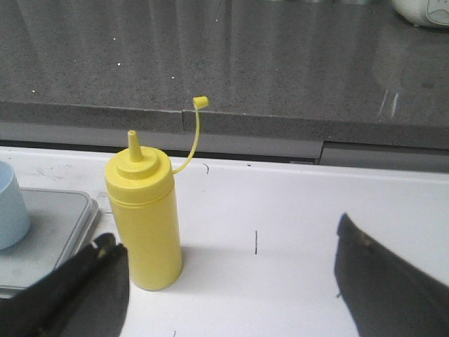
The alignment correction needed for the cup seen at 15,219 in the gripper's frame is 235 millimetres to the left and 126 millimetres down.
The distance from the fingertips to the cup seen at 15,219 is 359 millimetres.
